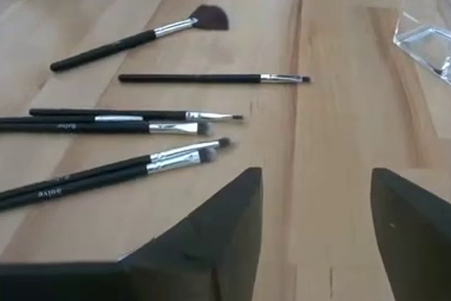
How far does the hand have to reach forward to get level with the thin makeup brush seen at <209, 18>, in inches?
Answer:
10.4
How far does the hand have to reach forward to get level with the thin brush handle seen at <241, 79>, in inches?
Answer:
7.0
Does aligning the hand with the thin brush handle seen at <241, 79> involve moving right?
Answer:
no
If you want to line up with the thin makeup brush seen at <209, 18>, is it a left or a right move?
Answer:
left
